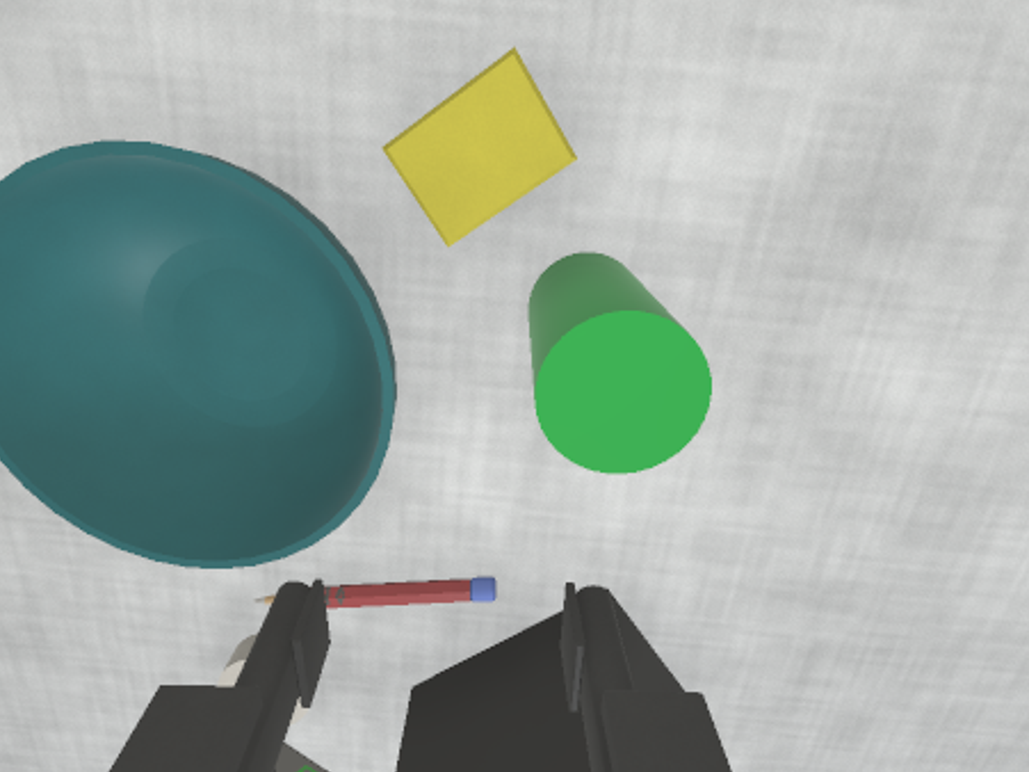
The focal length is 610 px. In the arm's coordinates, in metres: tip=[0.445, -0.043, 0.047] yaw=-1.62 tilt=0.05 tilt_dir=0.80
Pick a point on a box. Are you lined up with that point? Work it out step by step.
Box: at (507, 732)
Where the gripper would land: (466, 473)
Error right in the picture: about 0.018 m
Error up in the picture: about -0.076 m
Picture right, in the arm's axes = (cos(yaw), sin(yaw)) = (cos(-1.62), sin(-1.62)) = (-0.049, -0.999)
Picture up, in the arm's axes = (-sin(yaw), cos(yaw)) = (0.999, -0.049)
Move = error right * picture right + error up * picture up = 0.018 * (-0.049, -0.999) + (-0.076) * (0.999, -0.049) = (-0.077, -0.014) m
New position = tip + move = (0.445, -0.043) + (-0.077, -0.014) = (0.368, -0.057) m
Distance to move = sqrt((-0.077)^2 + (-0.014)^2) = 0.078 m
Lined up (within 0.02 m)? 0.078 >= 0.02, so no
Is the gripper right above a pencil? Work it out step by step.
Pencil: at (407, 592)
Where the gripper would land: (466, 473)
Error right in the picture: about -0.023 m
Error up in the picture: about -0.049 m
Picture right, in the arm's axes = (cos(yaw), sin(yaw)) = (cos(-1.62), sin(-1.62)) = (-0.049, -0.999)
Picture up, in the arm's axes = (-sin(yaw), cos(yaw)) = (0.999, -0.049)
Move = error right * picture right + error up * picture up = -0.023 * (-0.049, -0.999) + (-0.049) * (0.999, -0.049) = (-0.048, 0.025) m
New position = tip + move = (0.445, -0.043) + (-0.048, 0.025) = (0.397, -0.018) m
Distance to move = sqrt((-0.048)^2 + 0.025^2) = 0.054 m
Lined up (within 0.02 m)? 0.054 >= 0.02, so no
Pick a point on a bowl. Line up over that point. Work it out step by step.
Bowl: at (169, 352)
Where the gripper would land: (466, 473)
Error right in the picture: about -0.100 m
Error up in the picture: about 0.044 m
Picture right, in the arm's axes = (cos(yaw), sin(yaw)) = (cos(-1.62), sin(-1.62)) = (-0.049, -0.999)
Picture up, in the arm's axes = (-sin(yaw), cos(yaw)) = (0.999, -0.049)
Move = error right * picture right + error up * picture up = -0.100 * (-0.049, -0.999) + 0.044 * (0.999, -0.049) = (0.049, 0.098) m
New position = tip + move = (0.445, -0.043) + (0.049, 0.098) = (0.494, 0.055) m
Distance to move = sqrt(0.049^2 + 0.098^2) = 0.110 m
Lined up before moving (within 0.02 m)? 0.110 >= 0.02, so no
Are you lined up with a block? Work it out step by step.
Block: at (480, 149)
Where the gripper would land: (466, 473)
Error right in the picture: about 0.005 m
Error up in the picture: about 0.109 m
Picture right, in the arm's axes = (cos(yaw), sin(yaw)) = (cos(-1.62), sin(-1.62)) = (-0.049, -0.999)
Picture up, in the arm's axes = (-sin(yaw), cos(yaw)) = (0.999, -0.049)
Move = error right * picture right + error up * picture up = 0.005 * (-0.049, -0.999) + 0.109 * (0.999, -0.049) = (0.109, -0.010) m
New position = tip + move = (0.445, -0.043) + (0.109, -0.010) = (0.554, -0.053) m
Distance to move = sqrt(0.109^2 + (-0.010)^2) = 0.109 m
Lined up (within 0.02 m)? 0.109 >= 0.02, so no
